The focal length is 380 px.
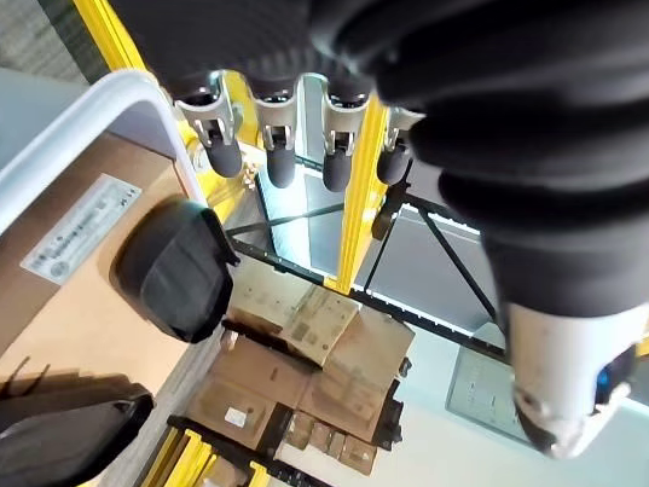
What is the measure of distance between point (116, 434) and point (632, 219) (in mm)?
596

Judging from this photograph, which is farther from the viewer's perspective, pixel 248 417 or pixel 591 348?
pixel 248 417

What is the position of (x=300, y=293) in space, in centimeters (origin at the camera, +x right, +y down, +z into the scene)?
(-12.5, 24.8, 181.7)

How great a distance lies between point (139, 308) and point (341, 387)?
5.157 feet

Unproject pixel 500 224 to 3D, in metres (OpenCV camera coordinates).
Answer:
(0.042, -0.004, 0.092)

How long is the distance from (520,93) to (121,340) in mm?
500

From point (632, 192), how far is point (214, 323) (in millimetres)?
602

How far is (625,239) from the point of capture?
0.271 ft

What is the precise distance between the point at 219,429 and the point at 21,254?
1889 mm

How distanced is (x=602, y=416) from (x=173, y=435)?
2140 mm

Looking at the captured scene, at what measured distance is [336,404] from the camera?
2037 mm

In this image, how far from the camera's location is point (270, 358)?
209.7cm

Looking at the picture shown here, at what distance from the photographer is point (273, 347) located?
206.6 centimetres

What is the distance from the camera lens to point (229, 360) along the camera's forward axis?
2.075 m

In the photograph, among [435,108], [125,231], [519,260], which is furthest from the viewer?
[125,231]

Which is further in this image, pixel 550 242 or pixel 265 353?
pixel 265 353

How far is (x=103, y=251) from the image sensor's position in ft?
1.238

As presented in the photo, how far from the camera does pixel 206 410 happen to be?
6.444ft

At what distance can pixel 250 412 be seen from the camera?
6.505 feet

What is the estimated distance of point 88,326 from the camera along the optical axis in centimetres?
39.0

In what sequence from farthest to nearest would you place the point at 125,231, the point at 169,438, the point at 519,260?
the point at 169,438 > the point at 125,231 > the point at 519,260

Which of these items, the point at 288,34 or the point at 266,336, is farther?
the point at 266,336

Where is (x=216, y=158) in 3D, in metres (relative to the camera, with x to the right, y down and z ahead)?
(-0.046, -0.035, 0.161)
